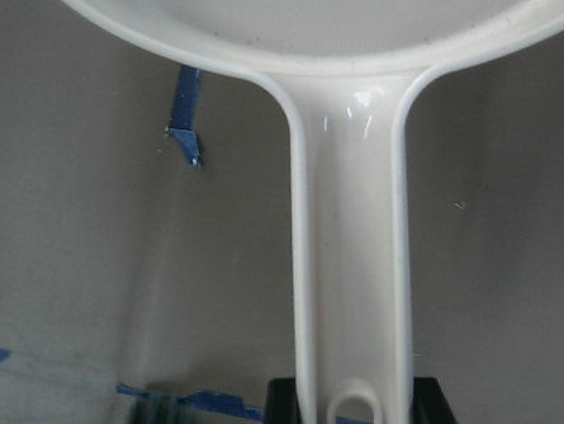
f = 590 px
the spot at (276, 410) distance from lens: 0.14 m
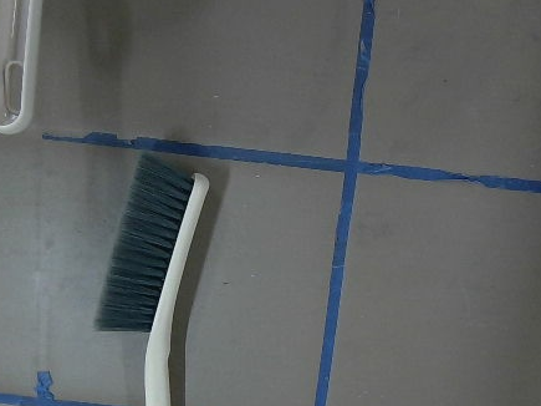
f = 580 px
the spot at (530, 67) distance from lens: 0.44 m
